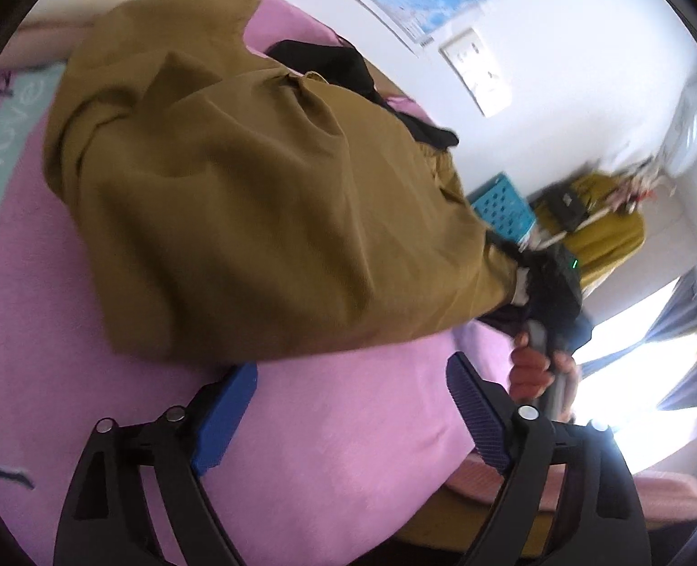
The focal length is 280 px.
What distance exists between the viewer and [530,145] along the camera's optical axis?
667 millimetres

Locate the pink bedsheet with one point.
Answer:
(342, 444)

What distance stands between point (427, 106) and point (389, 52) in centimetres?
16.6

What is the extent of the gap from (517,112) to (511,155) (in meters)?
0.20

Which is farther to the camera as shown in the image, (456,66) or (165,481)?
(456,66)

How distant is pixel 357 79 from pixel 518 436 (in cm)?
43.2

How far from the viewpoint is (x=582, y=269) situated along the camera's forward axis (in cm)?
84.4

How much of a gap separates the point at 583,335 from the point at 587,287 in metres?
1.02

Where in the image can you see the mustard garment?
[261,218]

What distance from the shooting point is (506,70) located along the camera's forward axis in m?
0.40

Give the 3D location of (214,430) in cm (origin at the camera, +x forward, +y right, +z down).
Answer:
(6.6, -3.8, 4.2)

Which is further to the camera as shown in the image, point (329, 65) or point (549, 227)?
point (549, 227)

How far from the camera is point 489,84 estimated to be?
43.4cm

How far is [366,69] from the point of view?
328mm

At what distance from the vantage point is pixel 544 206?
0.99m

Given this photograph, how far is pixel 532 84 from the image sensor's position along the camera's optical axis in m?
0.43

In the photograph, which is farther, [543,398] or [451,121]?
[451,121]

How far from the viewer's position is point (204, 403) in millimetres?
70

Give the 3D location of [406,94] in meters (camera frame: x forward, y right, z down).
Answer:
(0.444, 0.110, -0.362)
